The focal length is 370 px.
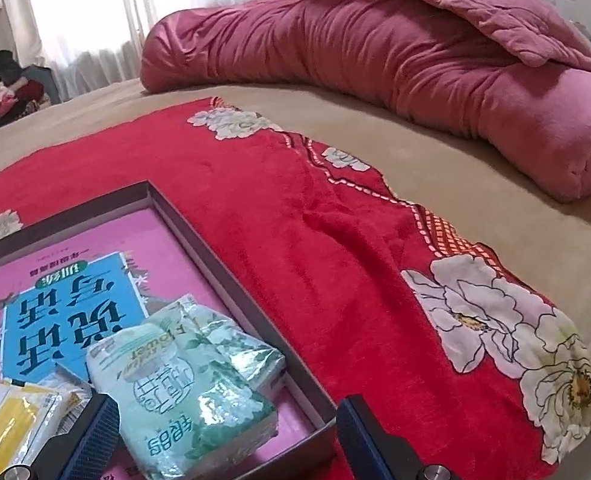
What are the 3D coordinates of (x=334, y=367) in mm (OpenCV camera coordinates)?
(22, 67, 190)

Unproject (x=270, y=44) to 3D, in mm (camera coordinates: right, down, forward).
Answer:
(-41, -482, 823)

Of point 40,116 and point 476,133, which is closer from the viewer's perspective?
point 476,133

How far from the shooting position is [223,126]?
0.573m

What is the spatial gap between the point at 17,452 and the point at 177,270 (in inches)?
7.05

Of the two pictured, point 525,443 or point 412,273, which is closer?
point 525,443

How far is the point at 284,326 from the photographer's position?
0.208 meters

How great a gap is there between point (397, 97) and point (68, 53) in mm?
2596

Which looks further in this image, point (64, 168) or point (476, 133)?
point (64, 168)

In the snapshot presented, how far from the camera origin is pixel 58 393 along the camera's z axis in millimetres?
138

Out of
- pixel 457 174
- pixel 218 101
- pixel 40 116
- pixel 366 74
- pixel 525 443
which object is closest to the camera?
pixel 525 443

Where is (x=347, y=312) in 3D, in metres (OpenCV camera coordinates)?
(0.032, 0.043, 0.219)

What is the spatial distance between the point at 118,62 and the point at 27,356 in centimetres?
284.0

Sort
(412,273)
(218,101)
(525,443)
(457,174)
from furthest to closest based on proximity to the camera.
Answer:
(218,101)
(457,174)
(412,273)
(525,443)

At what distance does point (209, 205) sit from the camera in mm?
341

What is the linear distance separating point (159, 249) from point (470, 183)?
0.328 m

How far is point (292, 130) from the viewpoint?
0.551 metres

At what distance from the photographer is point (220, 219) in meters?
0.315

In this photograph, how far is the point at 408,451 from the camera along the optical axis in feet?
0.262

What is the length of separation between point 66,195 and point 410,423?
482 mm

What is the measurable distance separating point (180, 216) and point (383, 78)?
1.532 ft

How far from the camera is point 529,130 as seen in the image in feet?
1.138

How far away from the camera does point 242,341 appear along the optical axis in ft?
0.542
